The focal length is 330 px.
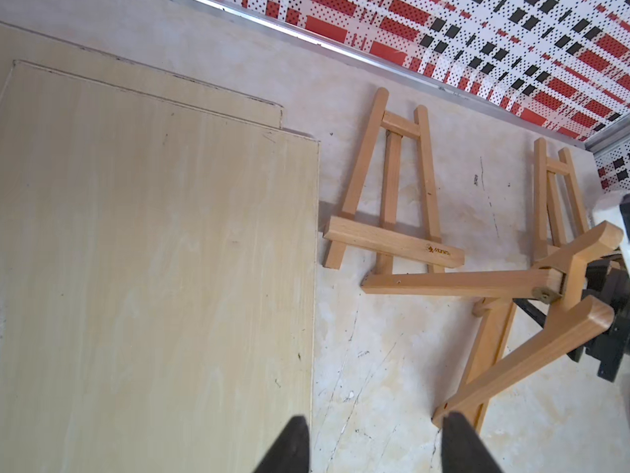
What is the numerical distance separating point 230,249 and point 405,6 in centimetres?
44.4

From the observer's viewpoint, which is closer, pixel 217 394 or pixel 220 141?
pixel 217 394

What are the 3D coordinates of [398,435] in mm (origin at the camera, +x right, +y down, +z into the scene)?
(100, 219, 377)

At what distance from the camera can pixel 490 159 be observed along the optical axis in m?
0.571

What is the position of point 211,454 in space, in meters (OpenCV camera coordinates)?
(-0.091, 0.187, 0.323)

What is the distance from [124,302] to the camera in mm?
340

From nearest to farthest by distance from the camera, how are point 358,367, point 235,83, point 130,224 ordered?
point 130,224
point 358,367
point 235,83

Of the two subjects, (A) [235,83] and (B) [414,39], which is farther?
(B) [414,39]

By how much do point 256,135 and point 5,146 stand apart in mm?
225

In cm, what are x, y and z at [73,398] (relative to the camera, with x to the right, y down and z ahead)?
(-19.4, 12.6, 31.4)

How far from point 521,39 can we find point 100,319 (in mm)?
704

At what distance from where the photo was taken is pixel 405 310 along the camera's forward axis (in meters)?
0.431

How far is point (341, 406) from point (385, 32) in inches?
21.45

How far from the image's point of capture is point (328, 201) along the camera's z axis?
1.486 feet

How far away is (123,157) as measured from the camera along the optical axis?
1.259 ft

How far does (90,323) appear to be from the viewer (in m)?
0.330

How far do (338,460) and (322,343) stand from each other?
0.380ft

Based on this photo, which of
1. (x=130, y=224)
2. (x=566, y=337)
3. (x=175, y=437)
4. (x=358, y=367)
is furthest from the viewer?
(x=358, y=367)

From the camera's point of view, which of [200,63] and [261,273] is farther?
[200,63]

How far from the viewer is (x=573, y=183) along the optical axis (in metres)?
0.577

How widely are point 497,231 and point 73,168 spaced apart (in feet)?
1.831

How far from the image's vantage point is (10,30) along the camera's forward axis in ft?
1.325

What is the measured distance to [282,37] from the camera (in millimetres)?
541
